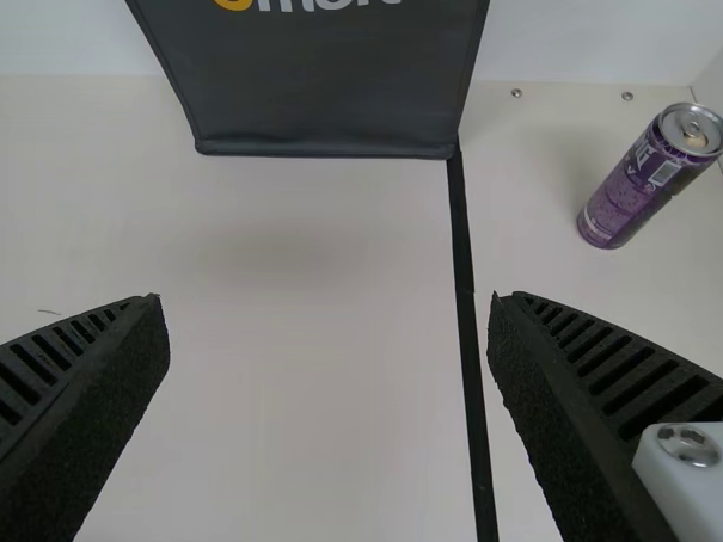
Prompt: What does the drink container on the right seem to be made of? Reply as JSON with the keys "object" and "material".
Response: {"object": "drink container", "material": "metal"}

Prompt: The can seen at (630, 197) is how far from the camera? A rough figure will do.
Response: 17 inches

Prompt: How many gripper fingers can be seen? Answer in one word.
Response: Two

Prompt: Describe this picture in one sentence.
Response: Two dark, ridged gripper fingers reach over a white surface with a black strip running along it, a purple drink can on the right and a dark panel with partly cut-off lettering at the top.

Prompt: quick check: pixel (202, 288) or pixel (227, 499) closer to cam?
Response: pixel (227, 499)

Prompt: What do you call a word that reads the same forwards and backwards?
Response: A palindrome

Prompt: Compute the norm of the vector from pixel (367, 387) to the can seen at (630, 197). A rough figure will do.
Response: 12 inches

